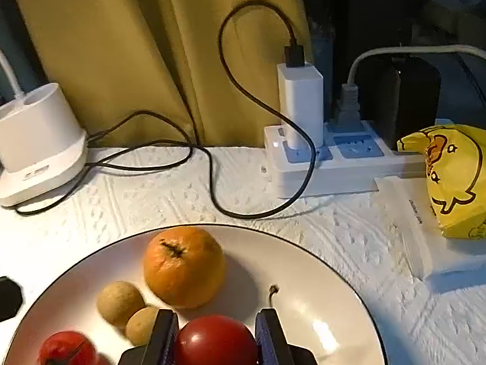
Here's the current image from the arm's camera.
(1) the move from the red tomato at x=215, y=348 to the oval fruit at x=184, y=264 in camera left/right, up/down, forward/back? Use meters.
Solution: left by 0.015 meters; up by 0.019 meters; forward by 0.061 meters
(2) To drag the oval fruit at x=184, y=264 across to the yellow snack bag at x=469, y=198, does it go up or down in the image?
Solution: up
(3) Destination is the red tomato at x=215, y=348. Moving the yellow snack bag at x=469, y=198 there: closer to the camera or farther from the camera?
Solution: closer
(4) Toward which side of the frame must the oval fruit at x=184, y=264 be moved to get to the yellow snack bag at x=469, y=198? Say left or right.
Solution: right
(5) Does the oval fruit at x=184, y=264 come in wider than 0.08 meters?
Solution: no
